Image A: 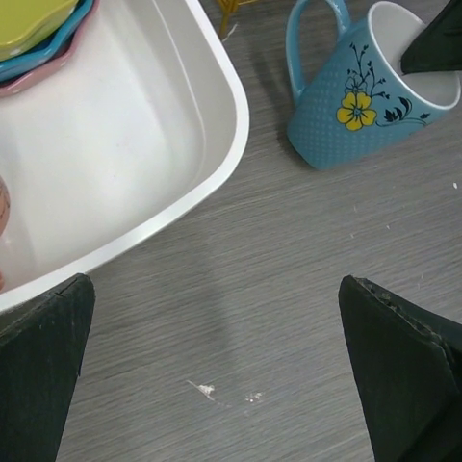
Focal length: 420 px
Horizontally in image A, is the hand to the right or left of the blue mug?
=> Left
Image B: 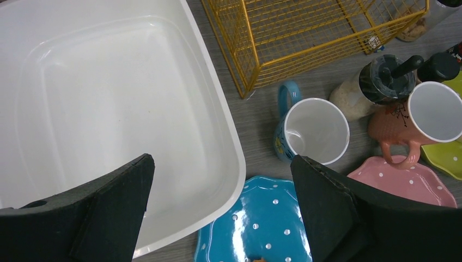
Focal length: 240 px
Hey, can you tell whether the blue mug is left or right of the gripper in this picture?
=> Right
